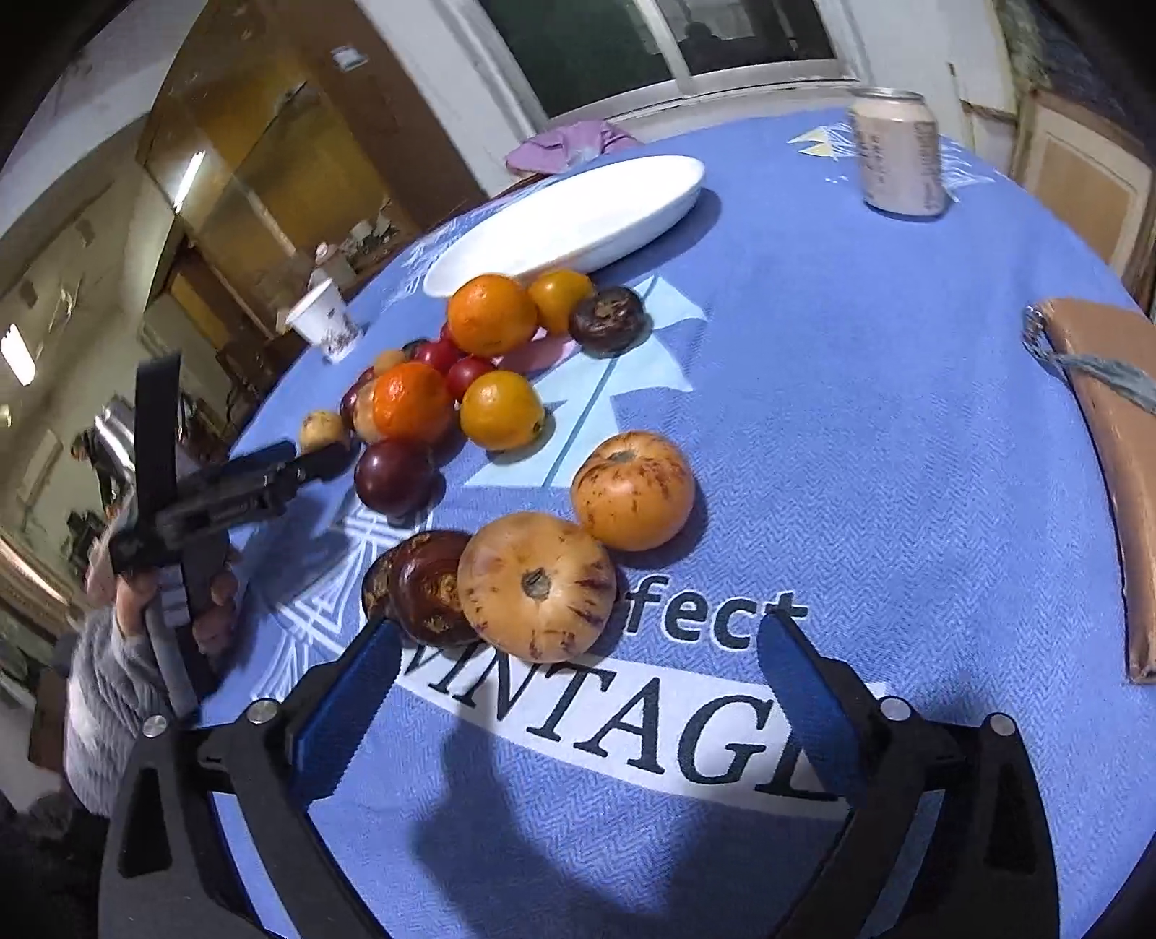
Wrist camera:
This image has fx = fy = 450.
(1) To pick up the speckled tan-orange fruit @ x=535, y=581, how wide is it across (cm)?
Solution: To fit around the speckled tan-orange fruit @ x=535, y=581, the fingers should spread 4.6 centimetres.
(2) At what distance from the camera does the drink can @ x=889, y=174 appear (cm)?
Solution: The drink can @ x=889, y=174 is at a depth of 17.6 centimetres.
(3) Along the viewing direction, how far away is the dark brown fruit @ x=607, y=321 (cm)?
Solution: In this image, the depth of the dark brown fruit @ x=607, y=321 is roughly 20.9 centimetres.
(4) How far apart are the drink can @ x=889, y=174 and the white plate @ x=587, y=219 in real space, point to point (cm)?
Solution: The drink can @ x=889, y=174 and the white plate @ x=587, y=219 are 26.8 centimetres apart.
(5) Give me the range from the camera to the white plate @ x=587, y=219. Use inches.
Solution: From the lens, the white plate @ x=587, y=219 is about 14.1 inches away.
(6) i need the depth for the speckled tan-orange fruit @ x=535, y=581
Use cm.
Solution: Relative to the camera, the speckled tan-orange fruit @ x=535, y=581 sits at a depth of 12.2 centimetres.
